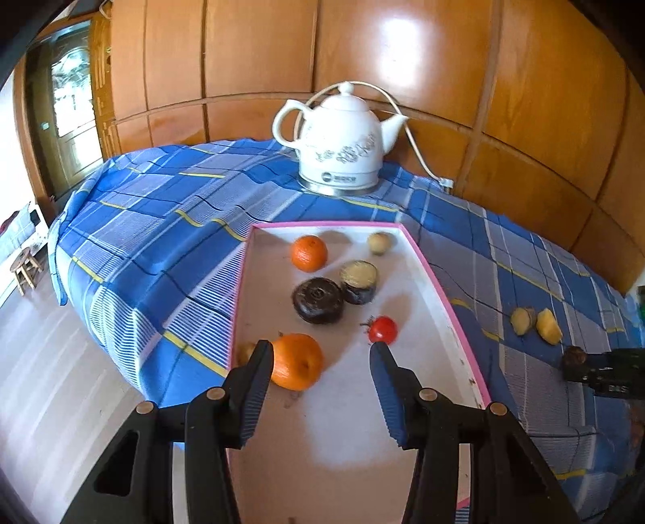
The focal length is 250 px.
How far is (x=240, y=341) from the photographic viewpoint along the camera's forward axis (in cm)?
19.1

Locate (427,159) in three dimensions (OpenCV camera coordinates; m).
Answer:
(0.243, -0.276, 0.478)

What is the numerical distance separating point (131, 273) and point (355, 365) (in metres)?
0.278

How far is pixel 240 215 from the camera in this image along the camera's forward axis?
331 millimetres

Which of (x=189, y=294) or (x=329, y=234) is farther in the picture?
(x=329, y=234)

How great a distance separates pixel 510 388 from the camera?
0.581 ft

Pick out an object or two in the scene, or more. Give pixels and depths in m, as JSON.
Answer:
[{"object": "orange", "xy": [296, 361], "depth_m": 0.157}]

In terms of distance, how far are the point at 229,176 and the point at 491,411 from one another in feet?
1.560

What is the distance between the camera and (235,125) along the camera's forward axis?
1.983ft

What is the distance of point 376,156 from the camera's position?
373 mm

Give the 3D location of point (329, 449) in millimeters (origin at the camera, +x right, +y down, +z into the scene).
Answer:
(7, 118, 145)

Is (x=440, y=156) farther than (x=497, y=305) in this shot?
Yes

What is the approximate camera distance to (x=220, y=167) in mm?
490

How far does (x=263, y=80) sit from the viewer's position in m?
0.477

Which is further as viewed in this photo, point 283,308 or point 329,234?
point 329,234

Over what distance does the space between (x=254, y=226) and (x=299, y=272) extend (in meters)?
0.076

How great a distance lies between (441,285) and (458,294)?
0.022 meters

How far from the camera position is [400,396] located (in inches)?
3.01
